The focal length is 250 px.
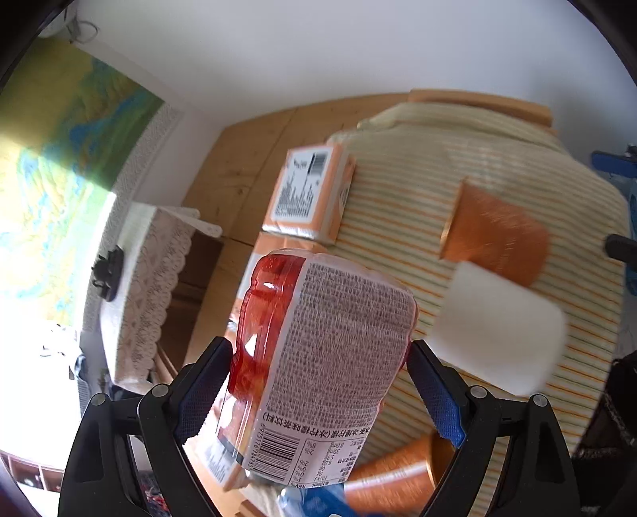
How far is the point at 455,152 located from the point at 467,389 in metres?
0.26

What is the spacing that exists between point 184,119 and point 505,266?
1689 mm

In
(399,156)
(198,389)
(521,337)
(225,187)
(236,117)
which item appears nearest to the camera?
(198,389)

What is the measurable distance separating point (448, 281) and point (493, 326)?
89mm

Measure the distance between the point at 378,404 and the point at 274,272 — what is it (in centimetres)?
6.8

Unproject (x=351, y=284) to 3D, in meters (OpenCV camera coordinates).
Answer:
(0.012, 0.006, 0.088)

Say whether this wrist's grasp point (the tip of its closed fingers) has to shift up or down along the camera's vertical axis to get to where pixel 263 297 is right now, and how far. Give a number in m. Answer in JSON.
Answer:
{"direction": "up", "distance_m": 0.024}

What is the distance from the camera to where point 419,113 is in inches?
10.86

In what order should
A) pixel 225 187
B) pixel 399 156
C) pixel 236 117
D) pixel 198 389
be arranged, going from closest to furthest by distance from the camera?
pixel 198 389
pixel 399 156
pixel 225 187
pixel 236 117

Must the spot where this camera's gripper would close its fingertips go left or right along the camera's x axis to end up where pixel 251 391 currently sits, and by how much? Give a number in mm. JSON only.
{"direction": "left", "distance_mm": 26}

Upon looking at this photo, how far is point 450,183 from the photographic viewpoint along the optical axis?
221 millimetres

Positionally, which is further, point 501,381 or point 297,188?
point 297,188

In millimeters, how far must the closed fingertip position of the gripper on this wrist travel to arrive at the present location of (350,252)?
147

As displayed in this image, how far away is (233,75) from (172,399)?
4.286ft

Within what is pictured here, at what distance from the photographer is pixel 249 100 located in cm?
104.3

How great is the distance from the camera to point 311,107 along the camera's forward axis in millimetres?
948

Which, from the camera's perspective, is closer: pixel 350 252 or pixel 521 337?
pixel 521 337

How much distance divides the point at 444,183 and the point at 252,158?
1.03 metres

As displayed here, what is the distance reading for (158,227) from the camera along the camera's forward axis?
2.244 feet

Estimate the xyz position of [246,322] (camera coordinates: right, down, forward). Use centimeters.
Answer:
(-2.9, 2.1, 9.5)

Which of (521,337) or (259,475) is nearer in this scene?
(259,475)

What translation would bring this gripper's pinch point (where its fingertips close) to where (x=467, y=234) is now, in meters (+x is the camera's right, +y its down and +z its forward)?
(0.108, -0.060, 0.021)

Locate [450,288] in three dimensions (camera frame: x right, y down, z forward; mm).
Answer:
(83, 12, 138)

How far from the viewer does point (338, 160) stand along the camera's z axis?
0.25 meters

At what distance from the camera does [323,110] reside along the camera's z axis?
89.5 centimetres

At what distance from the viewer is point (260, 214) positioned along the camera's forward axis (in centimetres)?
88.0

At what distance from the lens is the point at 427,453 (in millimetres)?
125
